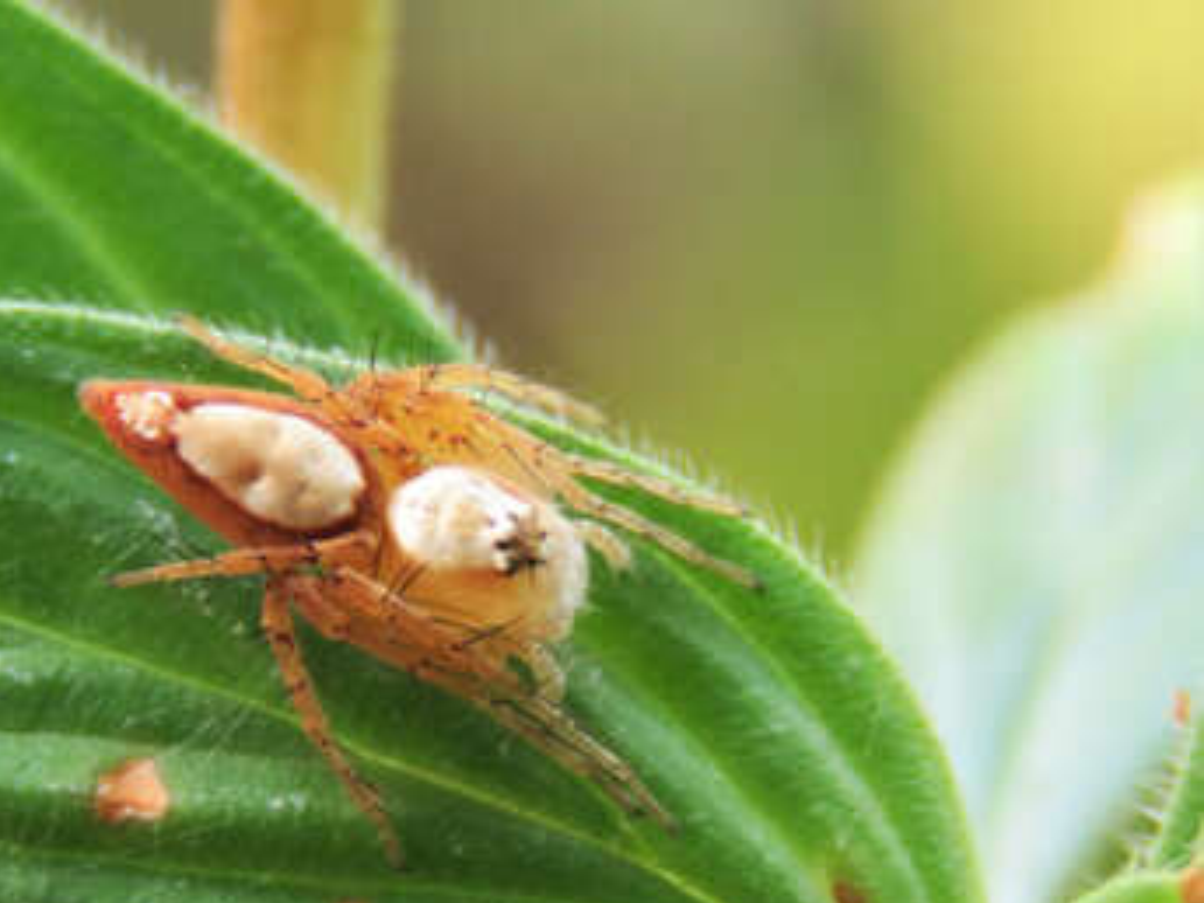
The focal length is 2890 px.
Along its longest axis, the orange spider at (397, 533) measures 0.011m.
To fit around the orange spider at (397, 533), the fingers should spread 0.006m.
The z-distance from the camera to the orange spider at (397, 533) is 0.045m.
